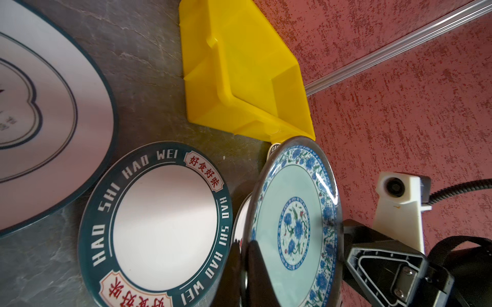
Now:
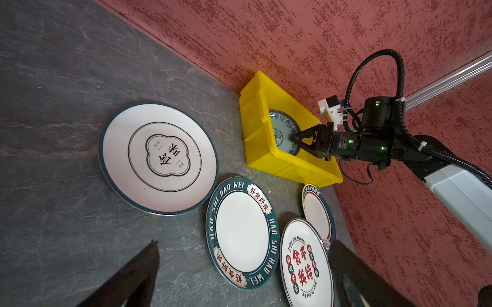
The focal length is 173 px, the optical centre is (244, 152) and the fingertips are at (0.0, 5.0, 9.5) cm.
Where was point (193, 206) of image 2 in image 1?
[48, 209]
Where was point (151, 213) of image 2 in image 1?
out of view
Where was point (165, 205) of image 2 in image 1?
out of view
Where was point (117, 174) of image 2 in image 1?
out of view
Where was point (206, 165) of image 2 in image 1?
[90, 121]
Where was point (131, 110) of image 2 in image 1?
out of view
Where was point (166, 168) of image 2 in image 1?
out of view
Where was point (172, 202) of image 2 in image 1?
out of view
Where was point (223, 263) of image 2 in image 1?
[126, 294]
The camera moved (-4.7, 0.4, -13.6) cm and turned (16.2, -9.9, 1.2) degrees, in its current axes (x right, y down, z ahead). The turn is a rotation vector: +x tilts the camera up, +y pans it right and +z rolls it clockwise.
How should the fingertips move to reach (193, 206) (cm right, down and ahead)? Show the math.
Match in image 1: (48, 209)
Lens distortion: small
With the camera's turn undone = (48, 209) rotated by (-16.2, 9.9, -1.2) degrees = (87, 259)
Disparity in x = 87 - 193 = -106 px
Pixels from centre = 87 - 244 = -157 px
Depth = (focal length · move right - pixels from centre · move ahead) / disparity = (173 · (-4.7) - (-157) · (-13.6)) / (-106) = (-813.1 - 2135.2) / (-106) = -2948.3 / (-106) = 27.8 cm
Right of the camera ≈ -8.2 cm
Down from the camera ≈ 8.2 cm
From the fingertips = (right, down, depth) - fingertips = (-8.2, 8.2, 27.8) - (0.0, 5.0, 9.5) = (-8.2, 3.2, 18.3) cm
Between the fingers? no
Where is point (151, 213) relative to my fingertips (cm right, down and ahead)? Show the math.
Match in image 1: out of view, so can't triangulate
Depth ≈ 22.4 cm
Right of the camera ≈ -12.0 cm
Down from the camera ≈ 7.5 cm
From the fingertips = (right, down, depth) - fingertips = (-12.0, 7.5, 22.4) - (0.0, 5.0, 9.5) = (-12.0, 2.5, 12.9) cm
Between the fingers? no
